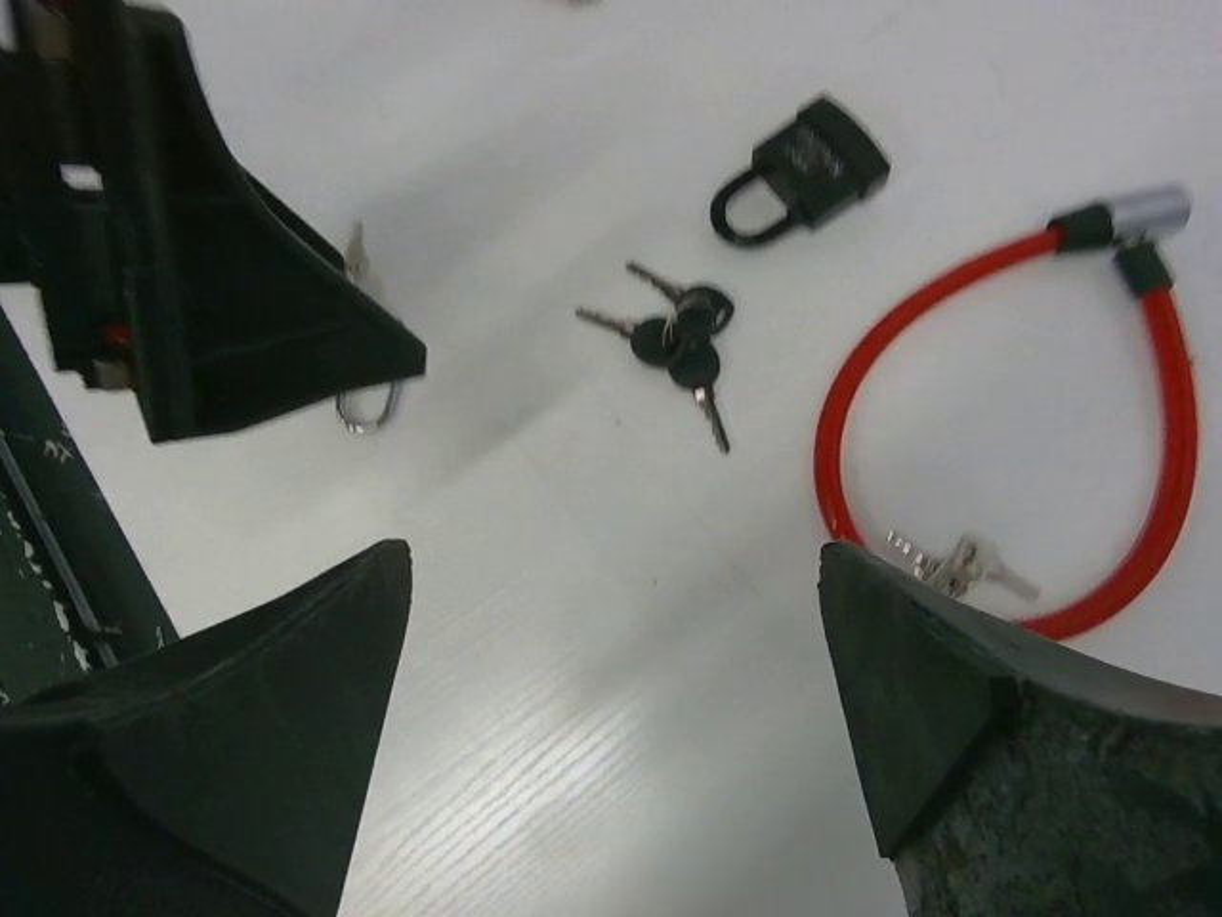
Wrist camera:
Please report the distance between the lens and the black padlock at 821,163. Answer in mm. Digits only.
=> 374
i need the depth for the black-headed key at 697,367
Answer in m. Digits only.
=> 0.372
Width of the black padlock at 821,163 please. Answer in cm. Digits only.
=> 5.3
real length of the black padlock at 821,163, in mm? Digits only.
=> 87
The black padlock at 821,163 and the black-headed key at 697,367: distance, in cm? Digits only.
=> 12.1
